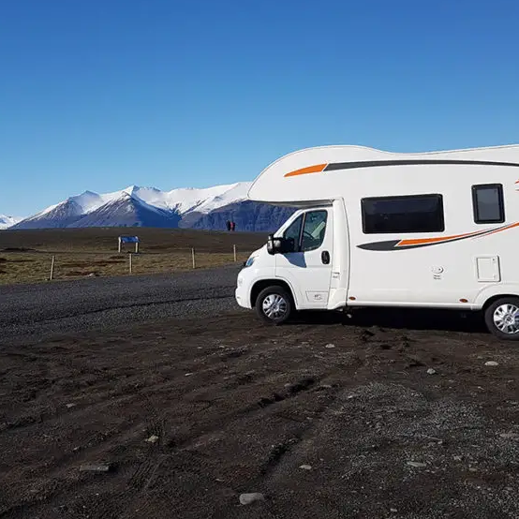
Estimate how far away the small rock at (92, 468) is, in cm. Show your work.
Opposite edges: (78, 469), (110, 469)
True size ≈ 26.8 cm
Size in the image = 110 - 78 = 32 px
Focal length ≈ 720 px
Distance from the camera = focal length × true size / size in the image = 720 × 26.8 / 32 = 603.0 cm
